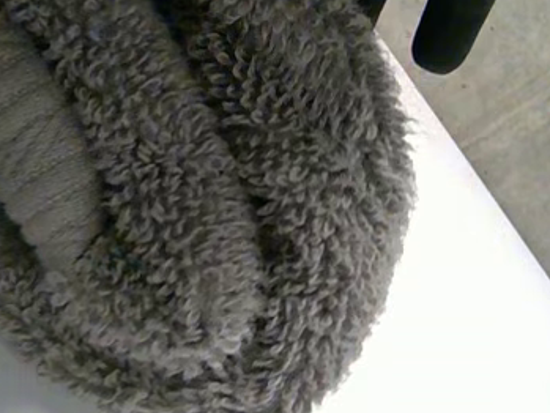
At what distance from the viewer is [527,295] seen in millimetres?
449

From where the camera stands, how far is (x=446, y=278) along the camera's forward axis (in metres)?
0.318

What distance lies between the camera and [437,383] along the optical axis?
0.235 meters

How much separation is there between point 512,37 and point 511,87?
49 millimetres

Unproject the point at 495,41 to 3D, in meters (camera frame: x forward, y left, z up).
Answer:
(0.628, -0.212, 0.160)

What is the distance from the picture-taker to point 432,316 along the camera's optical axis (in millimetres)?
271

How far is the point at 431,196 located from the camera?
40.0 centimetres

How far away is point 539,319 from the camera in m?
0.431

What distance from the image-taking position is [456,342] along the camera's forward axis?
27.5 cm

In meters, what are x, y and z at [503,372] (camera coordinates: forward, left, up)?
(0.302, -0.103, -0.076)

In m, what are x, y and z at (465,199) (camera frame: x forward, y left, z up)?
(0.485, -0.140, 0.006)

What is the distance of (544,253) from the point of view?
59.1 cm

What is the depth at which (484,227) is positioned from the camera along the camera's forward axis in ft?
1.556

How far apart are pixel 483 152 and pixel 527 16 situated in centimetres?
13.4

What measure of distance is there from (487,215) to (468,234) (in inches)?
4.47
